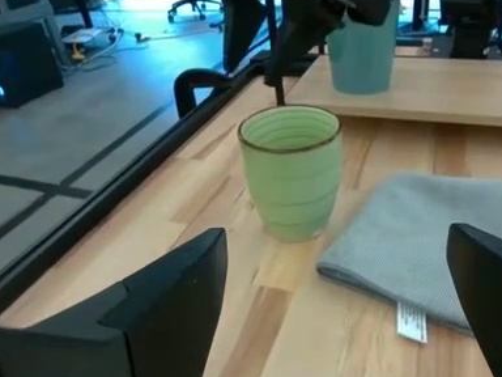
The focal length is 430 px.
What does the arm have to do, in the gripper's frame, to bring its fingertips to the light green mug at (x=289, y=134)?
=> Left: 1.7 centimetres / down: 4.7 centimetres / forward: 28.3 centimetres.
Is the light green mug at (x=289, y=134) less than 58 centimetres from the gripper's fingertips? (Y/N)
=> Y.
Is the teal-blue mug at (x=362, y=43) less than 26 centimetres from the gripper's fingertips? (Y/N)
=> N.
